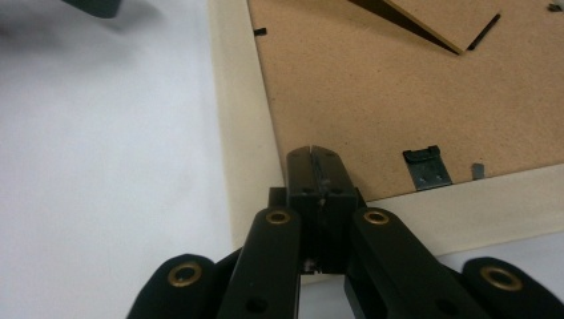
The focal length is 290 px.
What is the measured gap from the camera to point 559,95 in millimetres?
135

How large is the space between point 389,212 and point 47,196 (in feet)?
0.50

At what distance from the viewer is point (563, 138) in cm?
11.9

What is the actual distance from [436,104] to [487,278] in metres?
0.11

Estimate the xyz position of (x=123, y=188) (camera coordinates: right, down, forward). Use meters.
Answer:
(-0.074, 0.013, 0.135)

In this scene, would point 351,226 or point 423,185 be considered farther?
point 423,185

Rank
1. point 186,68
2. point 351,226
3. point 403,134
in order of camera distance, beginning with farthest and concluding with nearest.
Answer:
1. point 186,68
2. point 403,134
3. point 351,226

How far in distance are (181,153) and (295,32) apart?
9.9cm

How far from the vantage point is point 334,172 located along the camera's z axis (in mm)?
89

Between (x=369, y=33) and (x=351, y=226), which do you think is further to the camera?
(x=369, y=33)

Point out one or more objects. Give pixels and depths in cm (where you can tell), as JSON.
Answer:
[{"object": "backing board", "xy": [401, 87], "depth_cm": 15.1}, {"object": "small metal hanger clip", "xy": [427, 168]}]

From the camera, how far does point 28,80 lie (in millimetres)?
168

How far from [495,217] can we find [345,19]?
13.6 cm

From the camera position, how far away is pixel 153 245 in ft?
0.40

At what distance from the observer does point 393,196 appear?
0.11 meters

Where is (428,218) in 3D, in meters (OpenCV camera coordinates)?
(0.054, 0.021, 0.104)

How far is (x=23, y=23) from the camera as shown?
190mm

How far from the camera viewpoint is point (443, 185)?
0.11 m
